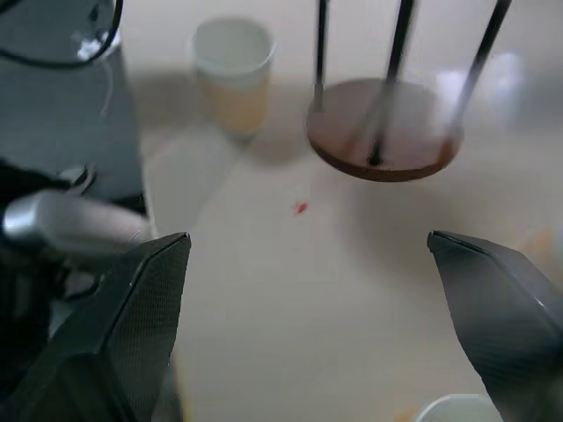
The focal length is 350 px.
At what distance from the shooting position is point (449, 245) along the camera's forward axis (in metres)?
0.09

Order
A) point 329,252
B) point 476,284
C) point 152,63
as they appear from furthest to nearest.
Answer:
1. point 152,63
2. point 329,252
3. point 476,284

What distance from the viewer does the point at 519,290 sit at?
0.07 metres

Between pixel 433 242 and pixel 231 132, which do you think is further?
pixel 231 132

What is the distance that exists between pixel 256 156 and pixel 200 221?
0.09 m

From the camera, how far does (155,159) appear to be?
13.25 inches

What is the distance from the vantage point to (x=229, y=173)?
1.088 ft

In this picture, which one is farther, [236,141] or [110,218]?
[110,218]

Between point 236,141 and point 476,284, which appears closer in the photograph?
point 476,284

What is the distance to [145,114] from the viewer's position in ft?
1.19

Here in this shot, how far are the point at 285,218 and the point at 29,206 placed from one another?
33.5 centimetres

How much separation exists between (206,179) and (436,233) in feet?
0.84

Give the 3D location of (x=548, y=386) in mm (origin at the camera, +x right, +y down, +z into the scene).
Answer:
(51, 33, 65)

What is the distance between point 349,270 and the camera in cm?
28.8

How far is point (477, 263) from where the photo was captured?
80 mm

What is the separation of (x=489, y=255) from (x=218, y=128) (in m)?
0.32

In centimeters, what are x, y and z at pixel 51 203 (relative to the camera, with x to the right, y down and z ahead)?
(-28.9, -1.1, 43.7)

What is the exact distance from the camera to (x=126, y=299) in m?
0.06

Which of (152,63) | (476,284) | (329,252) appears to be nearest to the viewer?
(476,284)

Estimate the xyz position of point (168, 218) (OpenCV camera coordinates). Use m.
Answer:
(-0.097, 0.006, 0.307)

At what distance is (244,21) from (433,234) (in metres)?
0.28

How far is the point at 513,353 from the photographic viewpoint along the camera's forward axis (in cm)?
6.8
